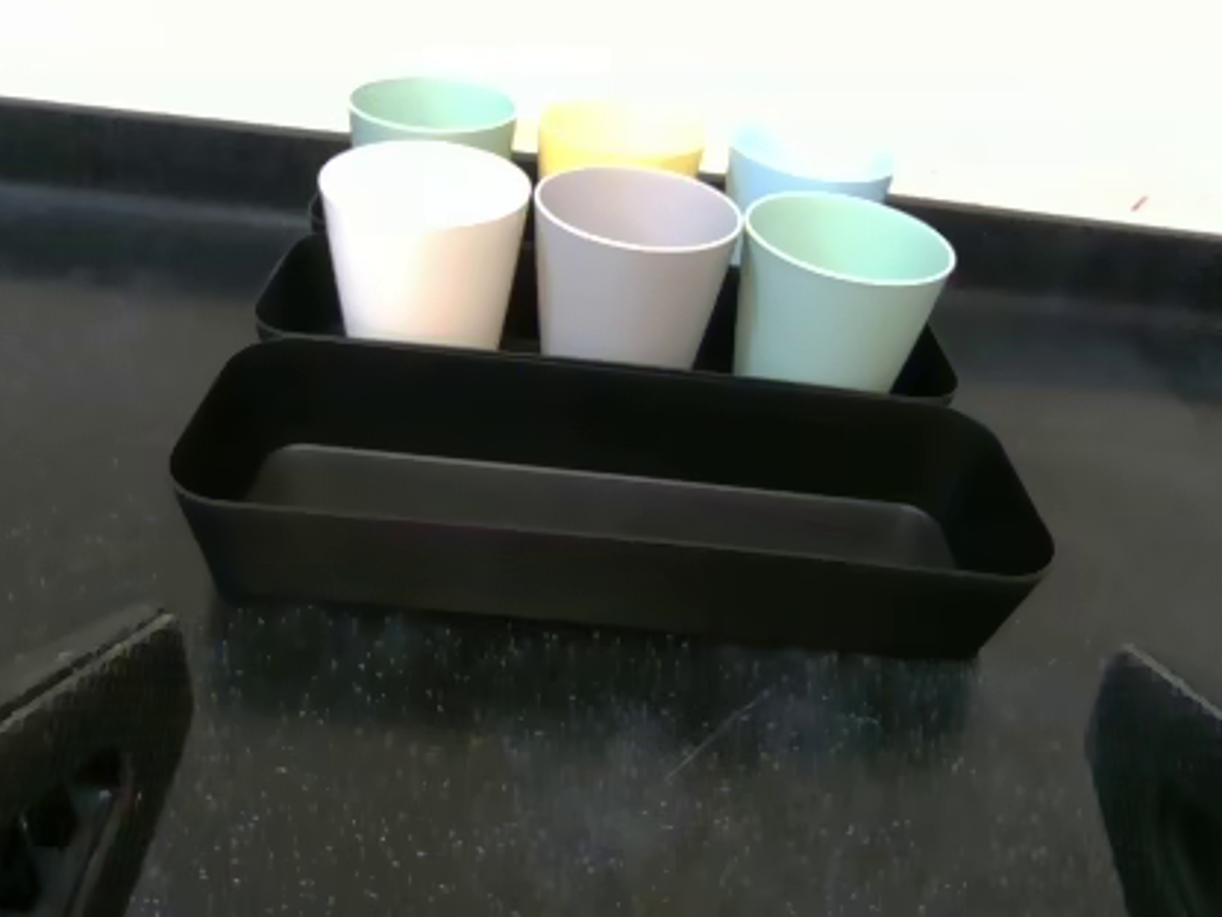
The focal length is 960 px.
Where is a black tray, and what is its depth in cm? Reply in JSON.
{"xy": [412, 477], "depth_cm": 33.7}
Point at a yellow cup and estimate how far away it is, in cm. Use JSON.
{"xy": [633, 127], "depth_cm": 43.2}
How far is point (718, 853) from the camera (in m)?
0.236
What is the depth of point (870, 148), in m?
0.442
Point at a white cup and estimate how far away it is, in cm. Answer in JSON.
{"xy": [424, 198], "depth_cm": 36.8}
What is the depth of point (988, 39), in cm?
45.6
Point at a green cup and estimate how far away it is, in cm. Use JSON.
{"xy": [841, 315], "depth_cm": 32.7}
